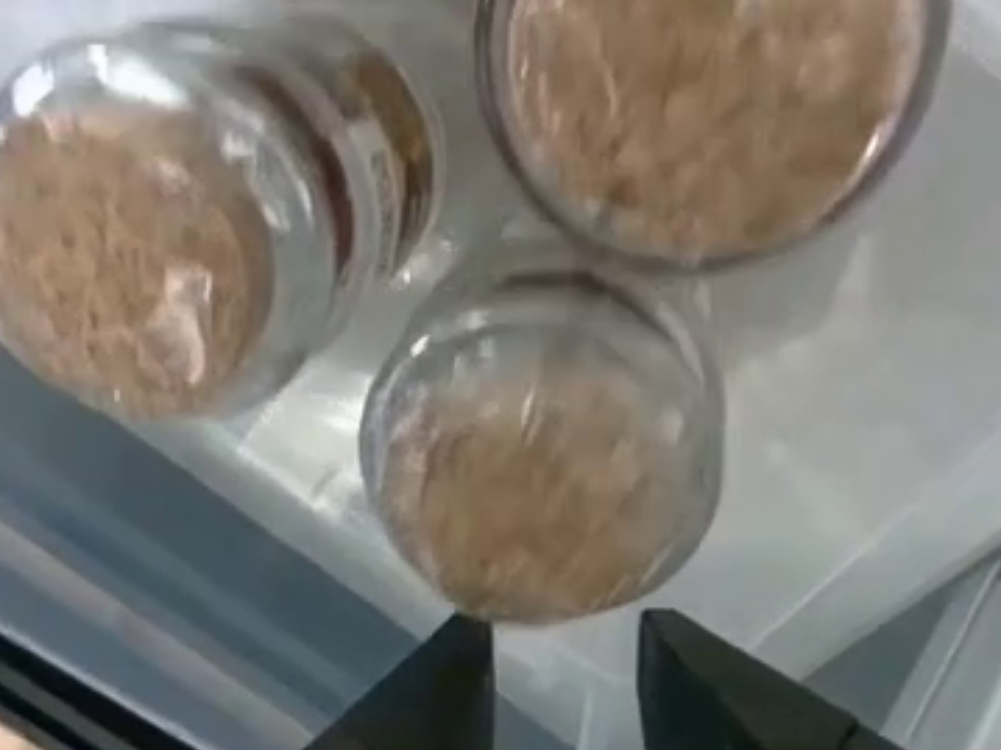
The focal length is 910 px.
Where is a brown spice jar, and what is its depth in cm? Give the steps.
Pixel: (115, 230)
Edge pixels: (92, 109), (148, 416)
Apparent span = √((148 - 92)² + (416 - 109)²) = 312 px
Real span ≈ 2.9 cm
Depth = focal length · real span / apparent span = 910 · 2.9 / 312 = 8.5 cm
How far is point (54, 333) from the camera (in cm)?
9.1
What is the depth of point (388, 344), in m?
0.15
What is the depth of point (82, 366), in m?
0.09
